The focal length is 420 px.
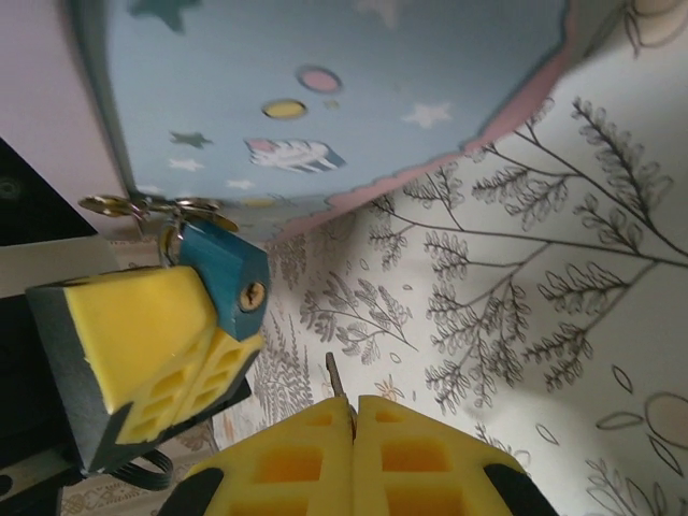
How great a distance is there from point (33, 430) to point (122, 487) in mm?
697

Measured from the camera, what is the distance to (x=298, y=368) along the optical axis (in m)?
0.244

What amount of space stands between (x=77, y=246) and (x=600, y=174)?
182 millimetres

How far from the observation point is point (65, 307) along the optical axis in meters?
0.108

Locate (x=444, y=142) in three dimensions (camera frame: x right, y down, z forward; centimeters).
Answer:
(1.7, -2.0, 7.4)

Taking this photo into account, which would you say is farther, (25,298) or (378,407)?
(25,298)

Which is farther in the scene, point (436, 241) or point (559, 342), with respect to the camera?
point (436, 241)

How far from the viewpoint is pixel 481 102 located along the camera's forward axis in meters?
0.061

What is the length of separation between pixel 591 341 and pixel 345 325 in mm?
113

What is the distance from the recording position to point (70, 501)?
0.654 m

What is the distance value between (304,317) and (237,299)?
128 mm

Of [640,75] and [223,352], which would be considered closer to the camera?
[640,75]

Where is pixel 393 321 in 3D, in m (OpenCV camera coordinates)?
(0.016, 0.022, 0.145)

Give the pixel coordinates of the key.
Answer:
[334, 376]

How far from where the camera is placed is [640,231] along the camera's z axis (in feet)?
0.231

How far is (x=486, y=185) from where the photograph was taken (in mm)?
101

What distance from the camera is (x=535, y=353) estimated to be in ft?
0.302

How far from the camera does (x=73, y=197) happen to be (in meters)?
0.096
